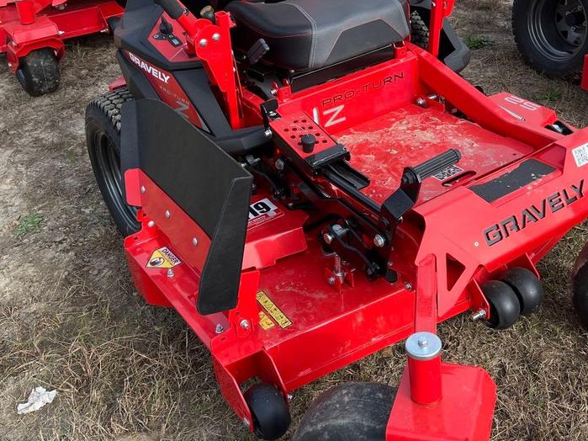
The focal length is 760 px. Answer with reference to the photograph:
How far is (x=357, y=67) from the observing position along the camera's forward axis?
344 centimetres

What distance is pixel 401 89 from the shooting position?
3.55 metres

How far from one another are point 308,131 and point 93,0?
10.7 ft

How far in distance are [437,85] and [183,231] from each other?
1527 millimetres

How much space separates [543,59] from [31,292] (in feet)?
11.1

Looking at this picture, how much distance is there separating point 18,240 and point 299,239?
1.74 meters

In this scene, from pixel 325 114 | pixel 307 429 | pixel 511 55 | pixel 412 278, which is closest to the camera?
pixel 307 429

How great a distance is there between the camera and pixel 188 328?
324 cm

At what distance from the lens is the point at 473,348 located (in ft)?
9.81

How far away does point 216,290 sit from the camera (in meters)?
2.32

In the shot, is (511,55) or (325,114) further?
(511,55)

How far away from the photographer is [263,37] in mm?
3268

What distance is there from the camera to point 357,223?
2.79 metres

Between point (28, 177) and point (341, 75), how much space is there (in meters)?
2.03

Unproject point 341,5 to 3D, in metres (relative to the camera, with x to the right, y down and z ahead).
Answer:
(0.21, -0.97, 3.36)

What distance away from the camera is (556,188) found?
2.62 meters

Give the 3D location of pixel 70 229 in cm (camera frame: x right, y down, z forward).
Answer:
(-113, 4, 397)

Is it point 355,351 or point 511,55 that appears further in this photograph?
point 511,55

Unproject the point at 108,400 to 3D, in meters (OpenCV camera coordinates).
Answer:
(-0.69, 0.67, 2.99)

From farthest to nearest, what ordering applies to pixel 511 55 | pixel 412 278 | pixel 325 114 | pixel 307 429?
pixel 511 55 > pixel 325 114 > pixel 412 278 > pixel 307 429

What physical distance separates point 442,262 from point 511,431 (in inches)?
27.6

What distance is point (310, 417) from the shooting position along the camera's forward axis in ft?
7.42

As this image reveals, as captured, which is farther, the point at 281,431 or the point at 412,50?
the point at 412,50
